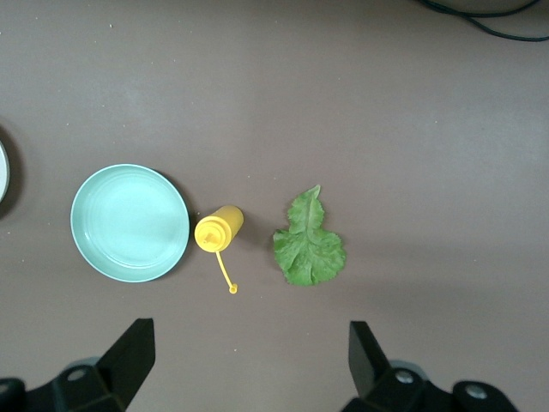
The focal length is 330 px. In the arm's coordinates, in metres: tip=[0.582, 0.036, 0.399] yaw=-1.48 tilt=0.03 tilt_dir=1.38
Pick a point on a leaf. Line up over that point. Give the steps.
Leaf: at (310, 253)
Going straight down, the gripper lands at: (275, 217)
Error right in the image ≈ 0.058 m
Error up in the image ≈ -0.060 m
Image right, in the arm's axes = (cos(yaw), sin(yaw)) = (cos(-1.48), sin(-1.48)) = (0.091, -0.996)
Image up, in the arm's axes = (-sin(yaw), cos(yaw)) = (0.996, 0.091)
Move = error right × image right + error up × image up = 0.058 × (0.091, -0.996) + (-0.060) × (0.996, 0.091) = (-0.054, -0.063) m
Goal = tip + move = (0.582, 0.036) + (-0.054, -0.063) = (0.528, -0.027) m
Length of the move = √((-0.054)² + (-0.063)²) = 0.083 m
Lined up before moving (within 0.02 m)? 0.083 ≥ 0.02, so no
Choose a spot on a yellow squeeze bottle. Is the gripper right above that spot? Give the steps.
Yellow squeeze bottle: at (218, 227)
Going straight down, the gripper lands at: (275, 217)
Error right in the image ≈ -0.066 m
Error up in the image ≈ 0.009 m (as if seen from straight overhead; perspective puts the point's pixel below the landing spot)
Image right, in the arm's axes = (cos(yaw), sin(yaw)) = (cos(-1.48), sin(-1.48)) = (0.091, -0.996)
Image up, in the arm's axes = (-sin(yaw), cos(yaw)) = (0.996, 0.091)
Move = error right × image right + error up × image up = -0.066 × (0.091, -0.996) + 0.009 × (0.996, 0.091) = (0.003, 0.067) m
Goal = tip + move = (0.582, 0.036) + (0.003, 0.067) = (0.585, 0.103) m
Length of the move = √(0.003² + 0.067²) = 0.067 m
Lined up (within 0.02 m)? 0.067 ≥ 0.02, so no
